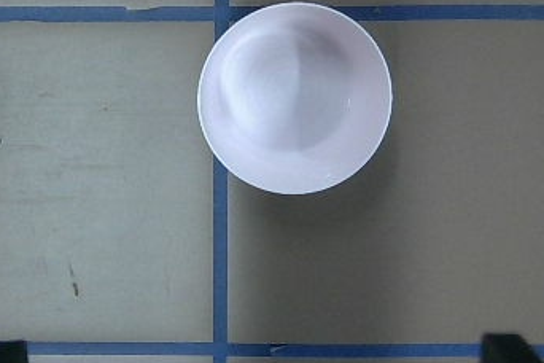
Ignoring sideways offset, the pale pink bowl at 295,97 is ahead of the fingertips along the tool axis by 33.4 cm.
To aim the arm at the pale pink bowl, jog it 5.3 cm to the right and 1.4 cm up.
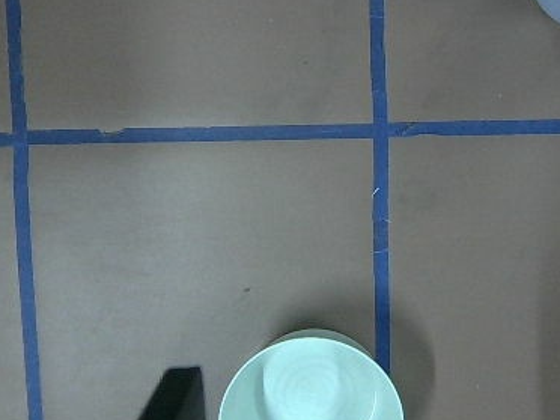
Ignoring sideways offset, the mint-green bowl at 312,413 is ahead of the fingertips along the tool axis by 31.0 cm.
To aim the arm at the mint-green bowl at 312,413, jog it 4.7 cm to the left and 17.8 cm down.
